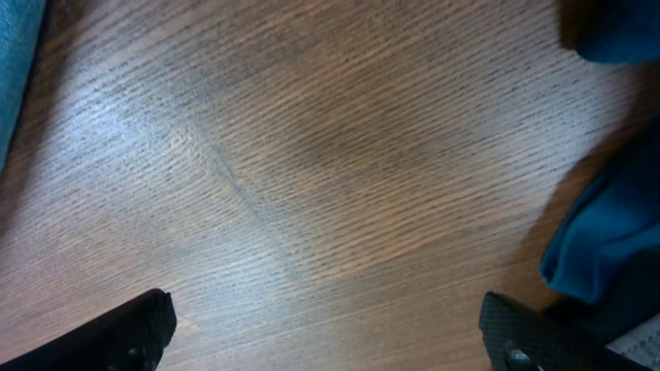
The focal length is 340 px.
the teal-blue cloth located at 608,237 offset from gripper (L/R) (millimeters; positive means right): 116
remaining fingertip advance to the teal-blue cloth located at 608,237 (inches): 1.7
